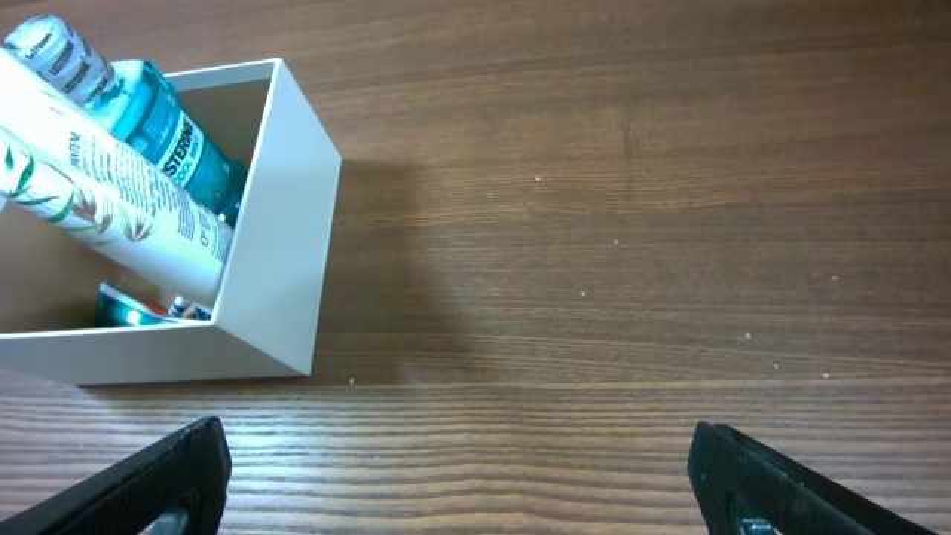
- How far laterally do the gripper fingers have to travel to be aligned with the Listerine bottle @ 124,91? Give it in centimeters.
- Left by 19.7 centimeters
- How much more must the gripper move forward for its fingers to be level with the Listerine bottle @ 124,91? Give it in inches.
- 8.4 inches
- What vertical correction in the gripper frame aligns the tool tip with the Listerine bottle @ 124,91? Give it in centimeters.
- Up by 4.9 centimeters
